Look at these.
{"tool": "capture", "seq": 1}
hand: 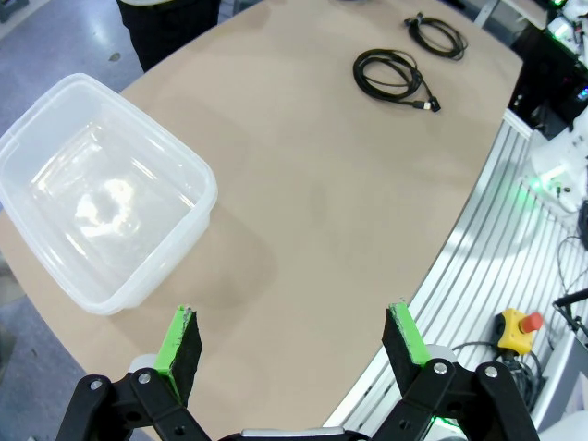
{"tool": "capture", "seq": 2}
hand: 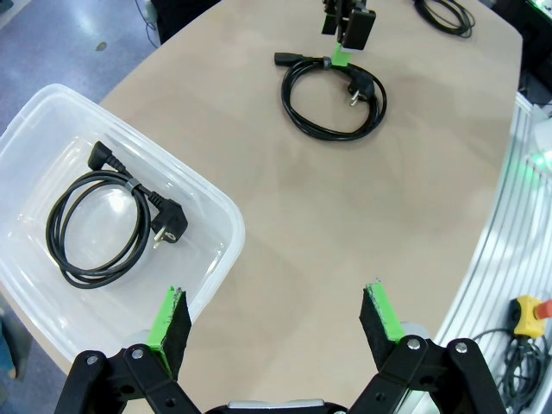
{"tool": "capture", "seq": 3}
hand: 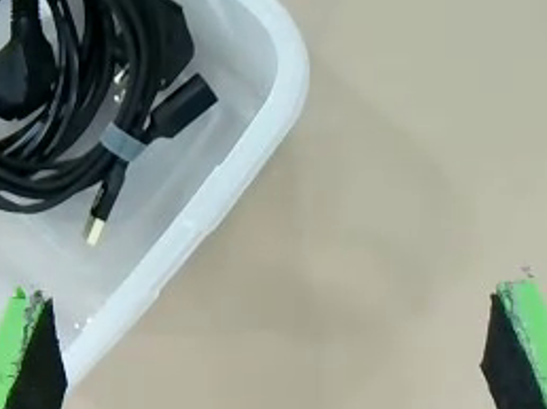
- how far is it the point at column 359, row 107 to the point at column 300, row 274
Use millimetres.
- 91 mm
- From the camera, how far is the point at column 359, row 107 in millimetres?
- 392 mm
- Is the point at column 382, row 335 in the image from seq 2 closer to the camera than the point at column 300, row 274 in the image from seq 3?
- yes
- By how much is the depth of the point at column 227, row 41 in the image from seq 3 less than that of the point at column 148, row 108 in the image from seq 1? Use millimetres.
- 142 mm
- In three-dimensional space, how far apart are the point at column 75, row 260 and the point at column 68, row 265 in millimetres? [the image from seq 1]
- 13 mm
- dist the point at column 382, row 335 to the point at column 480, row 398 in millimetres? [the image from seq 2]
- 46 mm
